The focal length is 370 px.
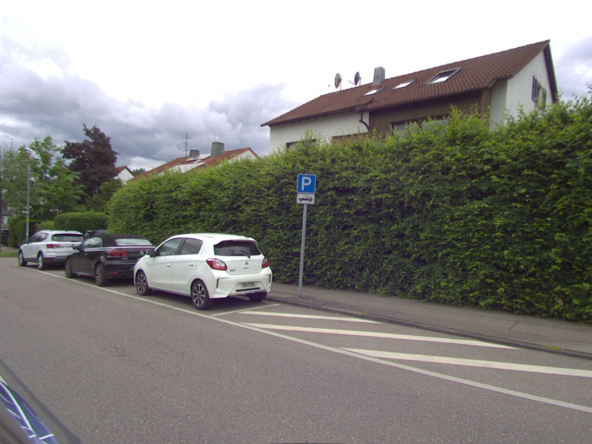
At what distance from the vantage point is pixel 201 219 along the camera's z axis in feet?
44.5

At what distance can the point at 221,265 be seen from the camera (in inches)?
283

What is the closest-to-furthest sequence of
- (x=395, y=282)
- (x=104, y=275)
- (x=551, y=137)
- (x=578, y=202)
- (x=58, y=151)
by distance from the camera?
(x=578, y=202)
(x=551, y=137)
(x=395, y=282)
(x=104, y=275)
(x=58, y=151)

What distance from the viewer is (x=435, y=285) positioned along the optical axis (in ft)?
25.2

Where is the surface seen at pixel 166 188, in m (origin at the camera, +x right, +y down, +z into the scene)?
(-5.57, -1.39, 16.11)

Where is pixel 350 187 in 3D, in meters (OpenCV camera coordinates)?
(1.48, -0.92, 9.87)

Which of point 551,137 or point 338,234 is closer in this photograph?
point 551,137

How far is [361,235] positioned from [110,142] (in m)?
44.7

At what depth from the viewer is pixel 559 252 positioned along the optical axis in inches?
245

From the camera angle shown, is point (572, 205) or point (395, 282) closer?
point (572, 205)

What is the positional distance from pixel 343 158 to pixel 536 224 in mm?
5048

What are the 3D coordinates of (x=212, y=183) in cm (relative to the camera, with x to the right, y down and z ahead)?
(-311, -141, 1395)

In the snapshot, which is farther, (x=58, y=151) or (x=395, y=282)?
(x=58, y=151)

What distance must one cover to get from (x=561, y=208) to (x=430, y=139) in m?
3.28

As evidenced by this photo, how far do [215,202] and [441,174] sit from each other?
8.04 metres

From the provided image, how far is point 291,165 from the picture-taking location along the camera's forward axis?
35.8ft

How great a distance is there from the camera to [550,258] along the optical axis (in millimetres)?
6330

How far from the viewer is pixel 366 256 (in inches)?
352

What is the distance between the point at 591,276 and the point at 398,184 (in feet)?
13.1

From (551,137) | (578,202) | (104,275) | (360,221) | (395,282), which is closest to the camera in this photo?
(578,202)

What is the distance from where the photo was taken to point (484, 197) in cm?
799

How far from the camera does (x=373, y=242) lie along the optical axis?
8.75 meters

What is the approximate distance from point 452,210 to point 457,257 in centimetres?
101
